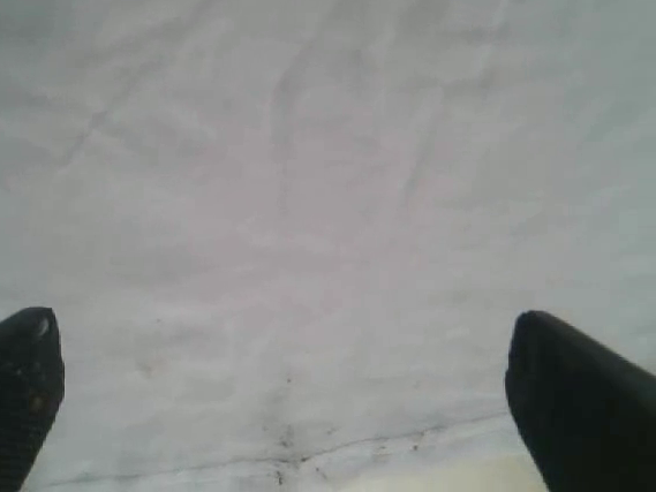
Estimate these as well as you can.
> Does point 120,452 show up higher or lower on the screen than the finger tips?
lower
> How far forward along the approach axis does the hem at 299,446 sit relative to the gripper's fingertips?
2.5 inches
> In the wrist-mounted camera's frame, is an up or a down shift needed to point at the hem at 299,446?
down
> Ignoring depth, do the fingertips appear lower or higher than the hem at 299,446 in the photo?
higher
